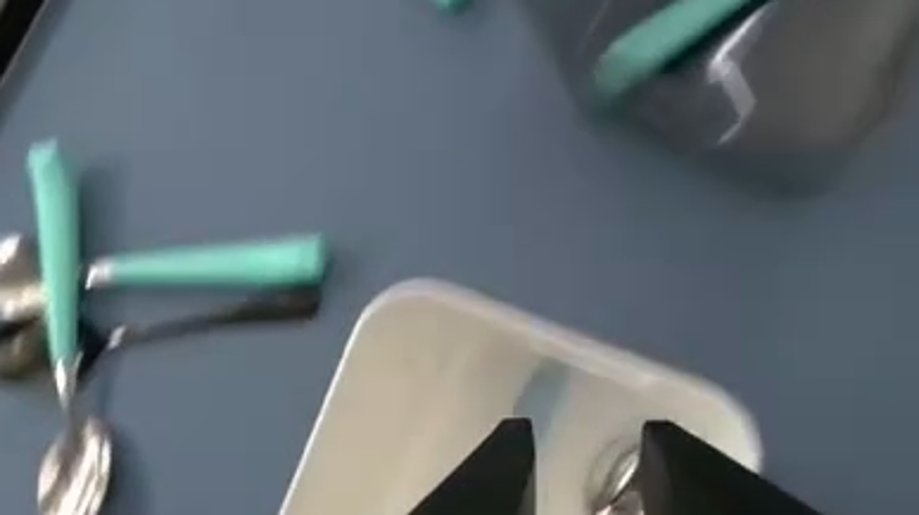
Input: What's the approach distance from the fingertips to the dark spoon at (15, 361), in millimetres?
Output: 240
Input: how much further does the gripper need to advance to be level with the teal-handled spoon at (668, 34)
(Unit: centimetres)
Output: 24.9
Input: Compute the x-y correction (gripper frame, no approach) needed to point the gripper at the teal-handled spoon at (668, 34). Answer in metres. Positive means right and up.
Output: +0.052, +0.058
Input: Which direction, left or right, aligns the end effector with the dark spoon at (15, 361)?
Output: left
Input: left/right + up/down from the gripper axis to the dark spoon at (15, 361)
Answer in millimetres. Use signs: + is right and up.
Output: -254, -89
